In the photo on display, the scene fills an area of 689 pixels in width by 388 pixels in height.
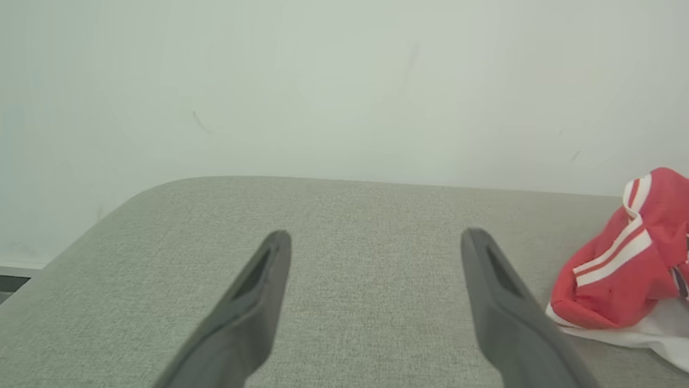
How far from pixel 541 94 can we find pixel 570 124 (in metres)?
0.067

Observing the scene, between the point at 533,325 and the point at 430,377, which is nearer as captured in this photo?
the point at 533,325

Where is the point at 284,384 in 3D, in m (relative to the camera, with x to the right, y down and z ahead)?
(-0.034, 0.109, 0.240)

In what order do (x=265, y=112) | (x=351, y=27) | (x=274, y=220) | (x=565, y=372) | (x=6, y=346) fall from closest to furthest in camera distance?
(x=565, y=372)
(x=6, y=346)
(x=274, y=220)
(x=351, y=27)
(x=265, y=112)

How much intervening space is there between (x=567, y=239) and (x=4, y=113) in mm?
810

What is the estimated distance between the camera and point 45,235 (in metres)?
0.763

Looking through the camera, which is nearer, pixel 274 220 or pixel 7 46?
pixel 274 220

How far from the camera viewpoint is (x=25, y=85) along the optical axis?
2.120ft

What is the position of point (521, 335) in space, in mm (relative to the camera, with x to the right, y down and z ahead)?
(33, 26, 76)

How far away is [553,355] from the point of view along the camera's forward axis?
6.9 centimetres

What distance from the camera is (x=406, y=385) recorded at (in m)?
0.235

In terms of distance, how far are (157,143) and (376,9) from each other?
1.278ft

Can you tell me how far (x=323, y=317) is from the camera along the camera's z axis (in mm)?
282

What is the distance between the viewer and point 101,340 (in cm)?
27.6

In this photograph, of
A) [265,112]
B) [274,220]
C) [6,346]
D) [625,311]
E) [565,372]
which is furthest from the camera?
[265,112]

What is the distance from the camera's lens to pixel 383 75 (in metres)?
0.594

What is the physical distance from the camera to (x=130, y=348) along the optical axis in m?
0.268

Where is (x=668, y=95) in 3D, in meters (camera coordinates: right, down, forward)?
(0.470, -0.143, 0.573)

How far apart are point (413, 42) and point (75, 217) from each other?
635mm

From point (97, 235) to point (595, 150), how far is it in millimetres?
660

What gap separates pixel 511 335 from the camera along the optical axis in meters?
0.078

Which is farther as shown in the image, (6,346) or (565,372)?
(6,346)

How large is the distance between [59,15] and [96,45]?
2.40 inches
